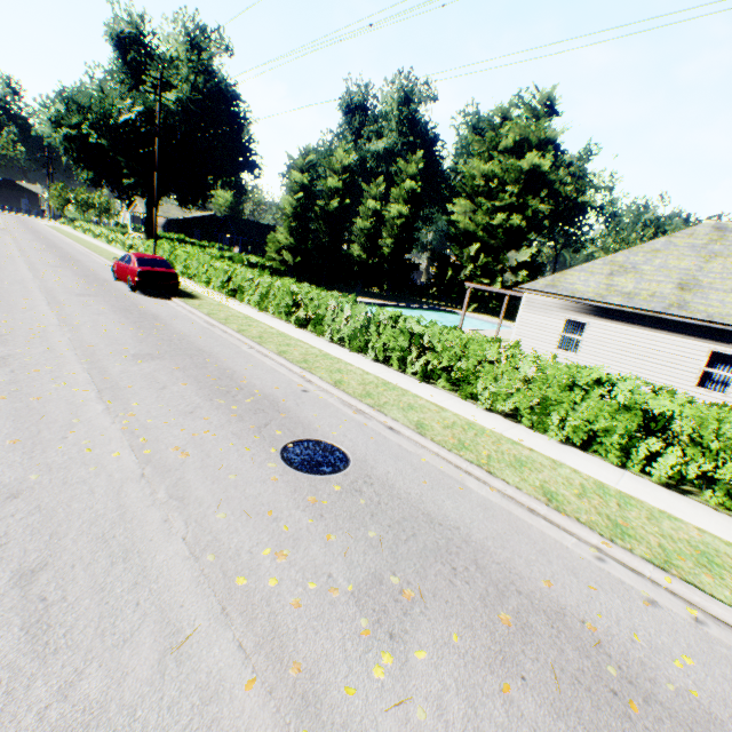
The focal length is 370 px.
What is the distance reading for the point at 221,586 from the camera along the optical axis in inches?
134

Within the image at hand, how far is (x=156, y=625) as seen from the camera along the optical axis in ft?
9.71

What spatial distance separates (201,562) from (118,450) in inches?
97.5

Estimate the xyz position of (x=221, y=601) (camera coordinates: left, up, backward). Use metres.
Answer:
(1.29, -2.09, -3.26)

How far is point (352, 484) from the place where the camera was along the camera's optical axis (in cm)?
536

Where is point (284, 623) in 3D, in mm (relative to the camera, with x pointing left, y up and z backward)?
(707, -2231, -3166)

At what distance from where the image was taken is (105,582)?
3223 millimetres

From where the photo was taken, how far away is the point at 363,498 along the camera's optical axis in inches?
200

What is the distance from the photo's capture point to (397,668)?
9.79 feet

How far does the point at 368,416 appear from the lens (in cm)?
791

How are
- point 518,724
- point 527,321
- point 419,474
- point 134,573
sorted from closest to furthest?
point 518,724 < point 134,573 < point 419,474 < point 527,321

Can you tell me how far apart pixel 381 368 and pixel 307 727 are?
30.6 ft

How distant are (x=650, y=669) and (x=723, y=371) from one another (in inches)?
573

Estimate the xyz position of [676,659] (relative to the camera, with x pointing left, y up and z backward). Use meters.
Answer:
(-3.01, -2.85, -3.55)

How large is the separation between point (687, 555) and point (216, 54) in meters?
53.4

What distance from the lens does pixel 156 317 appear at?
12852 millimetres

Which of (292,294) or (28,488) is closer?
(28,488)

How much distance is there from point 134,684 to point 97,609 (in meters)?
0.76

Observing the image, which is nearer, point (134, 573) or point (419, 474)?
point (134, 573)

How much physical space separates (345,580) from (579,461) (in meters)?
5.88

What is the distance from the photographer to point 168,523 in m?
4.00

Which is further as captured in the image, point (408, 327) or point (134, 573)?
point (408, 327)

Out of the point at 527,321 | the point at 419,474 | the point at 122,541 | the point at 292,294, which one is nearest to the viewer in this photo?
the point at 122,541
